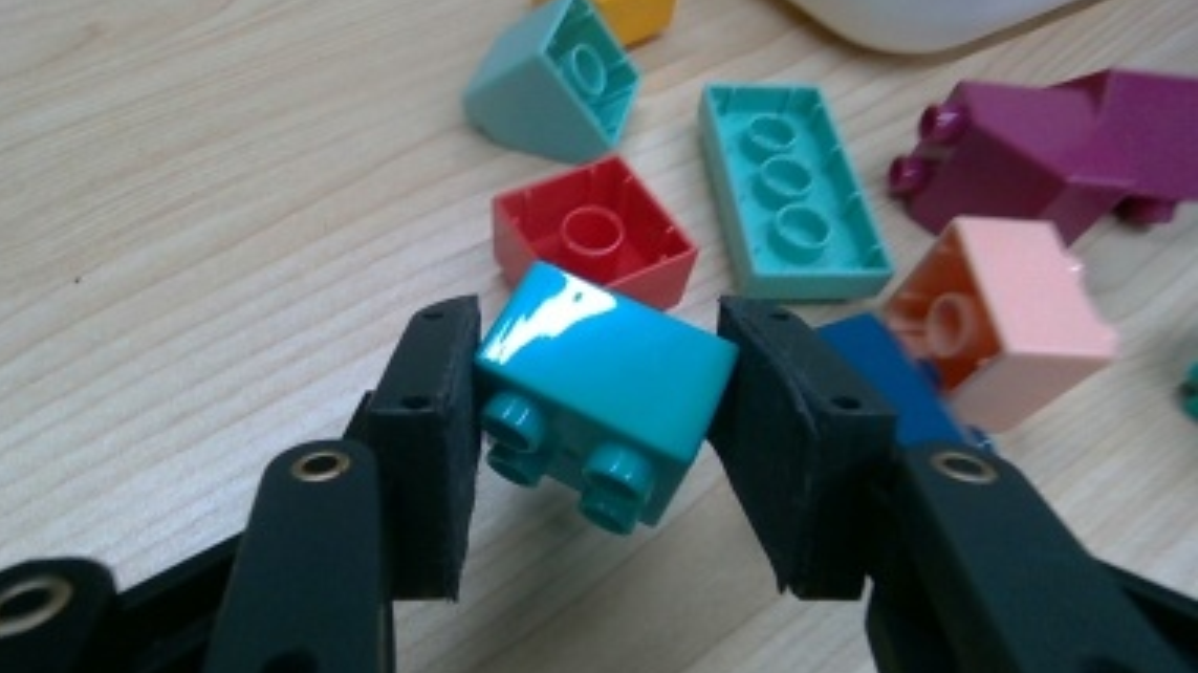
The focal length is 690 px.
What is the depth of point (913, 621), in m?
0.065
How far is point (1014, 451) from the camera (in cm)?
14.1
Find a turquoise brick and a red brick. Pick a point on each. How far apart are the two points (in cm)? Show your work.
Turquoise brick: at (605, 388), depth: about 8.3 cm
Red brick: at (589, 231), depth: about 14.7 cm
Difference across the image: about 2.7 cm
Depth difference = 14.7 - 8.3 = 6.4 cm
Distance = sqrt(difference across the image^2 + depth difference^2) = sqrt(2.7^2 + 6.4^2) = 6.9 cm
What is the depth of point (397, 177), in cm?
17.7
